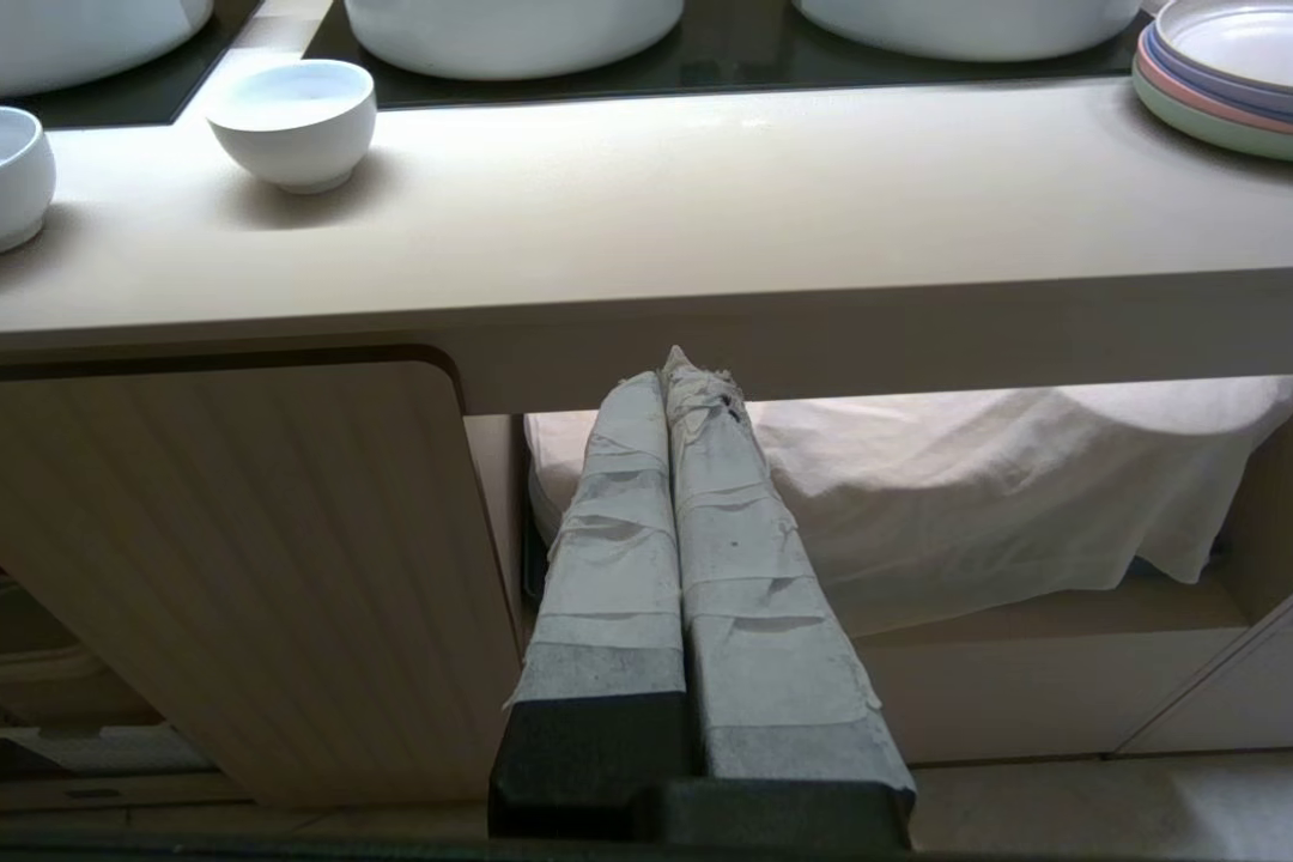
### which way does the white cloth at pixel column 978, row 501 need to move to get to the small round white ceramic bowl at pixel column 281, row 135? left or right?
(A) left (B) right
A

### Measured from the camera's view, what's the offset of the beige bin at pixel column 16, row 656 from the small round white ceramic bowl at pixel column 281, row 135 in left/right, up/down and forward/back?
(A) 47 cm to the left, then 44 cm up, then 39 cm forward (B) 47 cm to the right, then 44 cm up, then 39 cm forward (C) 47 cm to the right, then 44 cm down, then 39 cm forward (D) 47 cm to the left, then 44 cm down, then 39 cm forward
D

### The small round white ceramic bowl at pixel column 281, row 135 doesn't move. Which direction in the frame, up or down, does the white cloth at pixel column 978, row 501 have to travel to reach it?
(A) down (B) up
B

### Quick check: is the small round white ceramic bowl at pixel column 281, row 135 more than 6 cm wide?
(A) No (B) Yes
B

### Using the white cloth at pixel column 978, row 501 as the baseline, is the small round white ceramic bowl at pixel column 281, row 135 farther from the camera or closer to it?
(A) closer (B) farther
A

